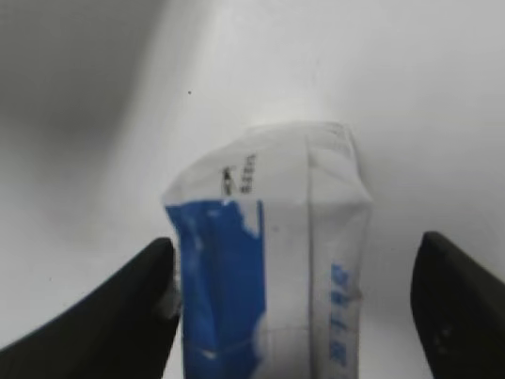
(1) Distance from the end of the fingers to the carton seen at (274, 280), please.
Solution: approx. 38 millimetres
